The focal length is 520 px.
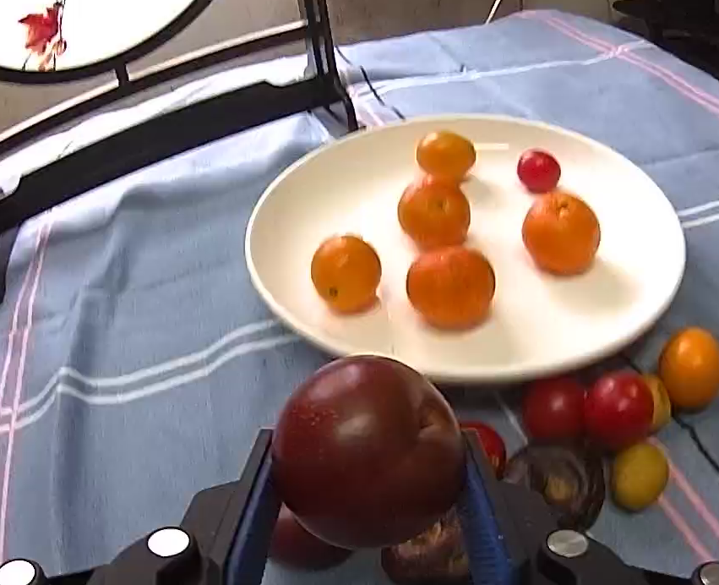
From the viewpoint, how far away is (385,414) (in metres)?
0.097

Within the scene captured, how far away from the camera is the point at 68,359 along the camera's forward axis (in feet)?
0.894

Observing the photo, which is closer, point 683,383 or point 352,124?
point 683,383

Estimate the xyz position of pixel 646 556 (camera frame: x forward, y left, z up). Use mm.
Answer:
(165, -115, -104)

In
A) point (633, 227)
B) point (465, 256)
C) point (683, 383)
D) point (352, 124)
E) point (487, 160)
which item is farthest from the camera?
point (352, 124)

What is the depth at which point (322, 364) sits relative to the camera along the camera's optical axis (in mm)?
264

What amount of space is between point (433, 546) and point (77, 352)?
0.766ft

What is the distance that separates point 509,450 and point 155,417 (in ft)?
0.583

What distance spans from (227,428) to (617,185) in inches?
11.26

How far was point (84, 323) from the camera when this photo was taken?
11.83 inches

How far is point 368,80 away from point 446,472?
0.532 meters

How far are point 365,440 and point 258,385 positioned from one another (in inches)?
6.86

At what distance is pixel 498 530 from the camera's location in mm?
81

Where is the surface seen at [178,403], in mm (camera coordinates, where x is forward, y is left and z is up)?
(257, 95, -58)

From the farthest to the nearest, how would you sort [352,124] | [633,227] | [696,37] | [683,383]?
[696,37]
[352,124]
[633,227]
[683,383]

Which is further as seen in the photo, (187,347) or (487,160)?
(487,160)

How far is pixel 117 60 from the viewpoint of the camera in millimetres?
363

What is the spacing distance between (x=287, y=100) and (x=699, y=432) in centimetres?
40.5

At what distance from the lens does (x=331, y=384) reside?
0.339 feet

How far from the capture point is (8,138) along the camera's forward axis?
35.5 cm

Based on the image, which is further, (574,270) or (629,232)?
(629,232)

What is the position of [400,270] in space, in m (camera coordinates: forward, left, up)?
(0.302, -0.024, 0.013)

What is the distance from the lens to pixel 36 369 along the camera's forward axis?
0.942 feet
